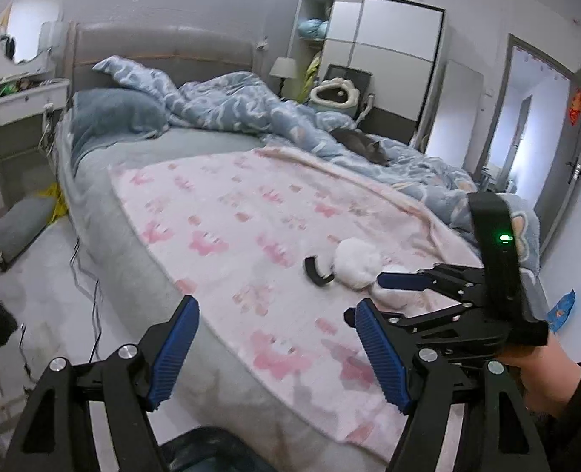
distance camera the point at 356,69
Answer: It's 2010 mm away.
How far apart are the rumpled blue duvet near 244,107 and the bed near 124,222 in real space, point to point?
Answer: My estimate is 720 mm.
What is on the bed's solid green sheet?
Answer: The sheet isn't solid green; it's pale with pink flowers.
Estimate how far from the lens the rumpled blue duvet near 244,107 is.
Answer: That's 934 mm.
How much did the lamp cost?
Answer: Can't tell from the photo.
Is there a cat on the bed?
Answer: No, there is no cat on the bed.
What is the distance between the camera and the bed near 124,222?
Answer: Its depth is about 417 mm.
